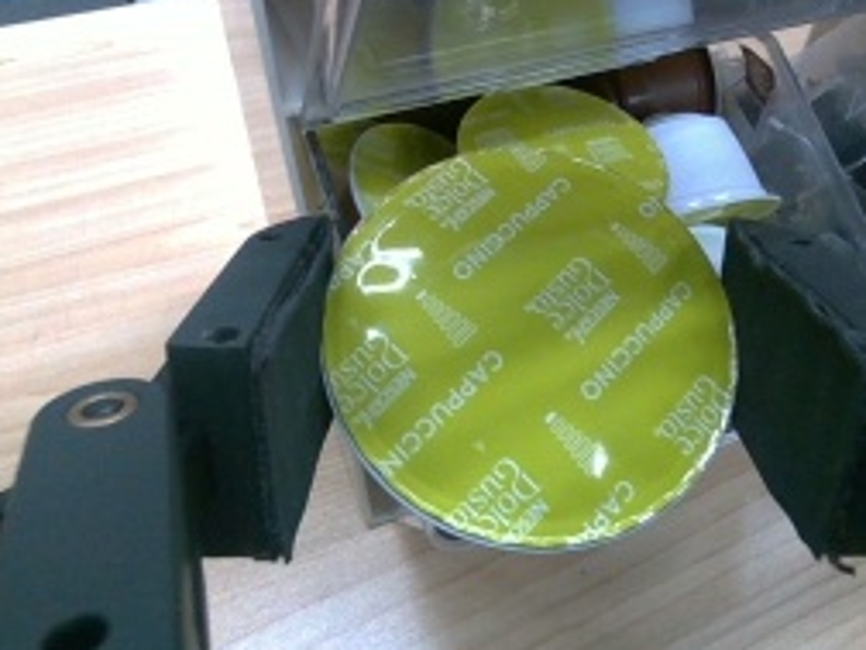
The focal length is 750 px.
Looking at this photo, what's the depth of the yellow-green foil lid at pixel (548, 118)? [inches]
Roughly 7.3 in from the viewpoint.
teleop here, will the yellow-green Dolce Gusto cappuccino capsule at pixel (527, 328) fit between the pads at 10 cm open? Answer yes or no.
yes
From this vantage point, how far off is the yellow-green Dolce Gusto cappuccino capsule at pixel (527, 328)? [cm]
The camera is 8.6 cm from the yellow-green Dolce Gusto cappuccino capsule at pixel (527, 328).
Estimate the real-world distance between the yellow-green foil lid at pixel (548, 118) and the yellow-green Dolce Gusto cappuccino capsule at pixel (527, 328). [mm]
The distance is about 110 mm.
